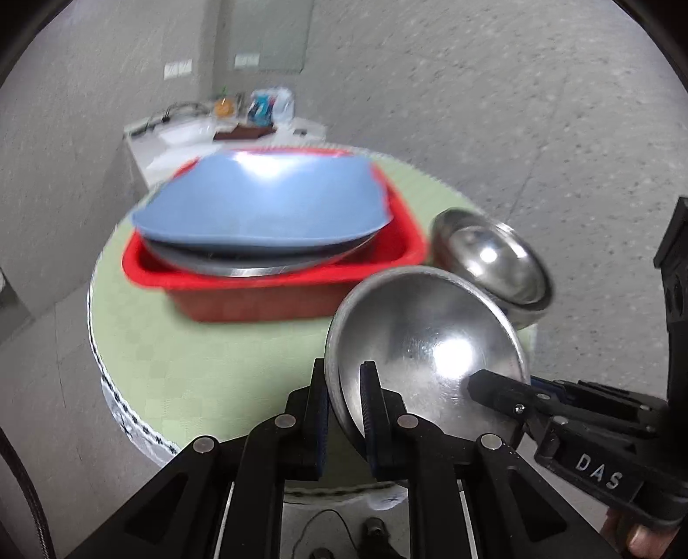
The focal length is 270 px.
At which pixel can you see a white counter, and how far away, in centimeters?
(147, 148), 65.9 centimeters

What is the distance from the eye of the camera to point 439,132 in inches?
19.38

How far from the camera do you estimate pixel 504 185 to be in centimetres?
44.5

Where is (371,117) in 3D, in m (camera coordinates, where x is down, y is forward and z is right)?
(-0.410, 0.592, 0.070)

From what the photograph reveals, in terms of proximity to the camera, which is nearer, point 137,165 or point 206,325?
point 206,325

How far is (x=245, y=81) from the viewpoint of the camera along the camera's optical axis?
0.86 meters

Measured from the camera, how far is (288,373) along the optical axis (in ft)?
0.61

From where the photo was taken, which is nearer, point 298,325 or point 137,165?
point 298,325

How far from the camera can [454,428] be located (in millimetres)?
128

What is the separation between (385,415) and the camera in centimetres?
7.8

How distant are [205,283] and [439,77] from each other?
22.77 inches

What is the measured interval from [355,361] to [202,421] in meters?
0.12

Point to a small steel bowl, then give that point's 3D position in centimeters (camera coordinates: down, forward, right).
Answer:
(429, 344), at (3.9, 15.6, 5.2)

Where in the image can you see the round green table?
[188,352]

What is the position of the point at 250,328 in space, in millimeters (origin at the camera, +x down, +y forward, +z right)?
(39, 205, -75)

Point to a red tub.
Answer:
(277,290)

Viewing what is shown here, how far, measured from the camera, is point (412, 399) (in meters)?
0.14

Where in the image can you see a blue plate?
(263, 208)

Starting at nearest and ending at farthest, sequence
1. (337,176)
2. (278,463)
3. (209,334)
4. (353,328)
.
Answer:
1. (278,463)
2. (353,328)
3. (209,334)
4. (337,176)

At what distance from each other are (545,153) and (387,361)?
1.604 ft

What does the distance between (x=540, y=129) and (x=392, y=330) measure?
19.13 inches

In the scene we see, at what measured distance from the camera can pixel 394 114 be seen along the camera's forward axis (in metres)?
0.55
